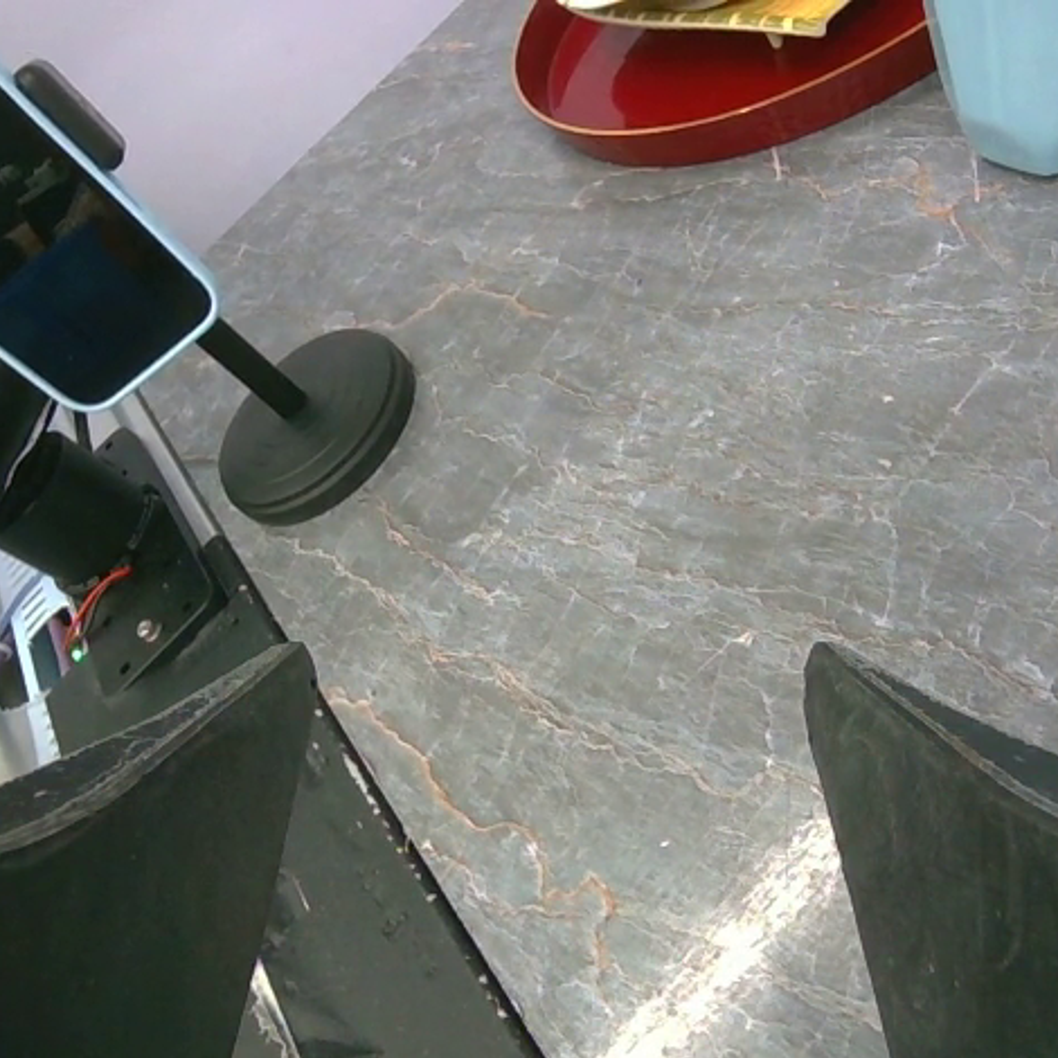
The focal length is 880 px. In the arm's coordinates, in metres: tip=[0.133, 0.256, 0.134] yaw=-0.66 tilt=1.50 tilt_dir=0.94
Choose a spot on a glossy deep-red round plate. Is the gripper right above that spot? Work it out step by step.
Glossy deep-red round plate: at (635, 95)
Where the gripper would land: (771, 856)
Offset right in the picture: about -0.010 m
Offset up in the picture: about 0.390 m
Picture right, in the arm's axes = (cos(yaw), sin(yaw)) = (cos(-0.66), sin(-0.66)) = (0.790, -0.613)
Picture up, in the arm's axes = (-sin(yaw), cos(yaw)) = (0.613, 0.790)
Move = offset right * picture right + offset up * picture up = -0.010 * (0.790, -0.613) + 0.390 * (0.613, 0.790) = (0.231, 0.314) m
New position = tip + move = (0.133, 0.256) + (0.231, 0.314) = (0.364, 0.570) m
Distance to move = sqrt(0.231^2 + 0.314^2) = 0.390 m
Lined up (within 0.02 m)? 0.390 >= 0.02, so no
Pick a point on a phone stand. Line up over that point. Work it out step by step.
Phone stand: at (320, 422)
Where the gripper would land: (771, 856)
Offset right in the picture: about -0.181 m
Offset up in the picture: about 0.225 m
Picture right, in the arm's axes = (cos(yaw), sin(yaw)) = (cos(-0.66), sin(-0.66)) = (0.790, -0.613)
Picture up, in the arm's axes = (-sin(yaw), cos(yaw)) = (0.613, 0.790)
Move = offset right * picture right + offset up * picture up = -0.181 * (0.790, -0.613) + 0.225 * (0.613, 0.790) = (-0.005, 0.289) m
New position = tip + move = (0.133, 0.256) + (-0.005, 0.289) = (0.128, 0.545) m
Distance to move = sqrt((-0.005)^2 + 0.289^2) = 0.289 m
Already lined up (within 0.02 m)? 0.289 >= 0.02, so no
